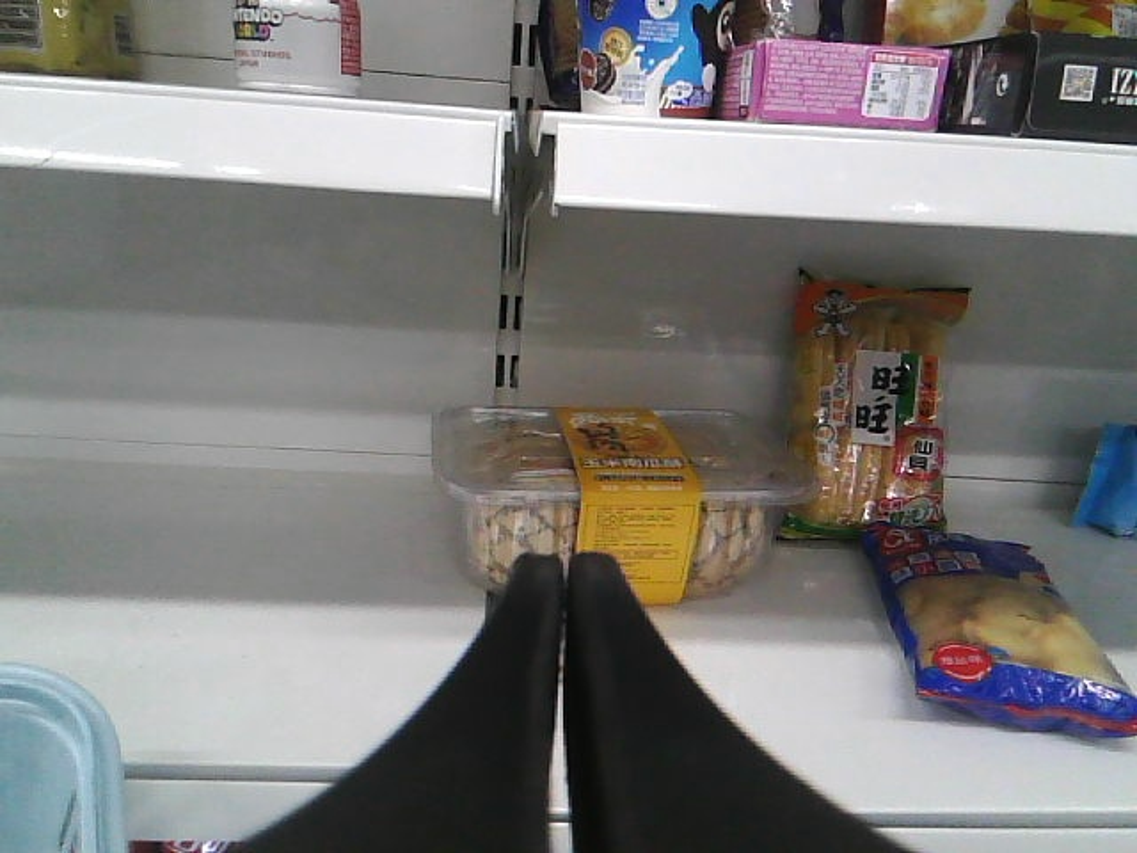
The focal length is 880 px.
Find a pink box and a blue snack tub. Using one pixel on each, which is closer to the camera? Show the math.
Pink box: at (787, 80), depth: about 38.3 cm
Blue snack tub: at (61, 763), depth: about 32.6 cm
Comparison: 32.6 < 38.3
Answer: blue snack tub
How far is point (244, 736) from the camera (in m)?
0.430
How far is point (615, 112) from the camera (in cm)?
42.7
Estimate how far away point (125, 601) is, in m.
0.534
